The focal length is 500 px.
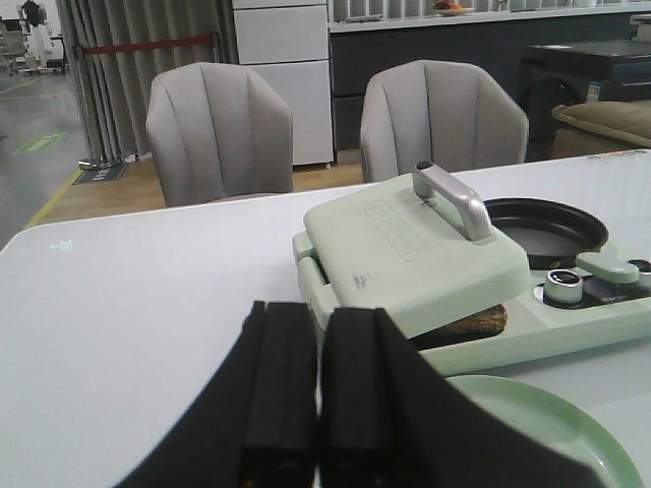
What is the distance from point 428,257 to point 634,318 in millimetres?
197

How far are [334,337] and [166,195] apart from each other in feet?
5.356

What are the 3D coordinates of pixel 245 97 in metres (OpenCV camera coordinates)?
(-0.277, -0.428, 1.718)

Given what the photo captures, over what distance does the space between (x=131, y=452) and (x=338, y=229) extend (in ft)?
0.934

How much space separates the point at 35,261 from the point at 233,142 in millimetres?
1058

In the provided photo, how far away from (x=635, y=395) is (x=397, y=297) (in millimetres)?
231

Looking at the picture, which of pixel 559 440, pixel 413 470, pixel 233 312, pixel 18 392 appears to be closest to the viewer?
pixel 413 470

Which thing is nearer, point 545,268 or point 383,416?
point 383,416

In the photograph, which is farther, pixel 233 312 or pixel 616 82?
pixel 616 82

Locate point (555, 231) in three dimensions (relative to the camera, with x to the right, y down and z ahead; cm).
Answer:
(28.5, 1.2, 62.3)

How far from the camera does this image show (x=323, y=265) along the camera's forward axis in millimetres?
516

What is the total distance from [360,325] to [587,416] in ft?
1.219

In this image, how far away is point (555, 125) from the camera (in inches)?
74.93

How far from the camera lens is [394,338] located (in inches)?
3.86

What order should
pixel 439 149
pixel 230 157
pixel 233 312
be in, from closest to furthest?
pixel 233 312, pixel 439 149, pixel 230 157

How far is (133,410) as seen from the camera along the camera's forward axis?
46.0 cm

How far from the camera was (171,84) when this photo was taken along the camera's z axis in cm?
163.8

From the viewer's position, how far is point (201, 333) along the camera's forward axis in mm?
561

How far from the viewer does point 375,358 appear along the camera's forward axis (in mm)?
97

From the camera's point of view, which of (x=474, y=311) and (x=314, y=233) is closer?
(x=474, y=311)

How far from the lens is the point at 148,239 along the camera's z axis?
79.9 centimetres

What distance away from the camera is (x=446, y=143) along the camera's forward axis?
1.466 m

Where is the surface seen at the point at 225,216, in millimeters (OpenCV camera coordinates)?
(-176, -9, 870)
